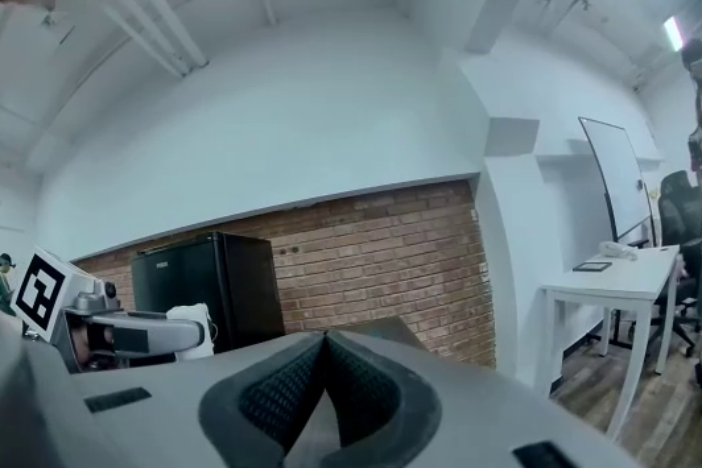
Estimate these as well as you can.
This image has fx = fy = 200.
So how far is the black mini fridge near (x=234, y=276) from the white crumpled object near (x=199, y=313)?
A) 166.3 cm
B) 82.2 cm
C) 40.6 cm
C

